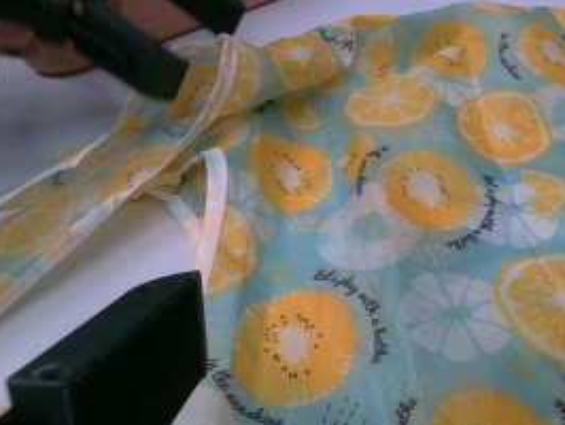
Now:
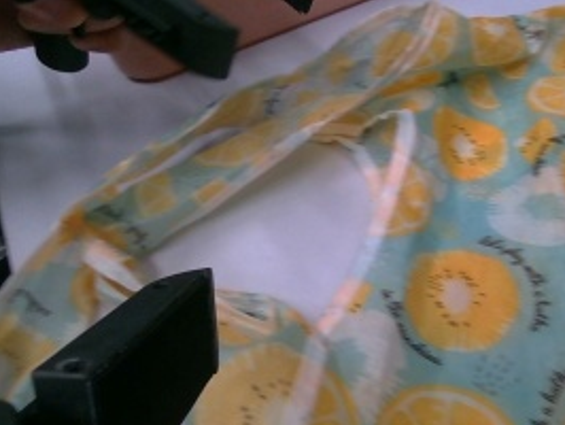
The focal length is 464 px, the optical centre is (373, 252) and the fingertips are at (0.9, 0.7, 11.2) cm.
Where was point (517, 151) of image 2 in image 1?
[340, 172]
